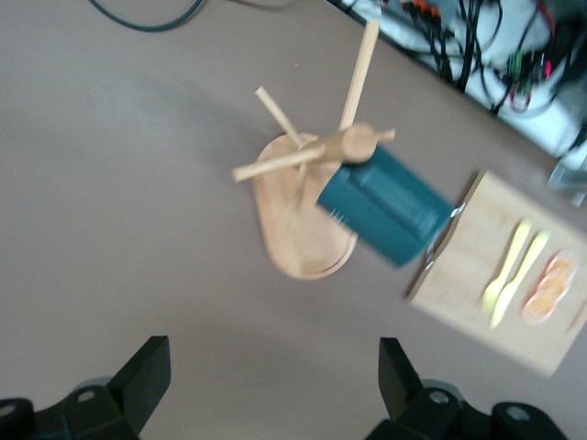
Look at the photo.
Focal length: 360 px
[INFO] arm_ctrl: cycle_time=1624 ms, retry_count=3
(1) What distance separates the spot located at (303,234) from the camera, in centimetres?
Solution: 53.0 centimetres
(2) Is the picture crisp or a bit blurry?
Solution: A bit blurry
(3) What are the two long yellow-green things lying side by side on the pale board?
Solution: They look like a toy fork and a toy knife.
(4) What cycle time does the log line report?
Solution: 1624 ms
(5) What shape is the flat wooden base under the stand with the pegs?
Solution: A rounded oval
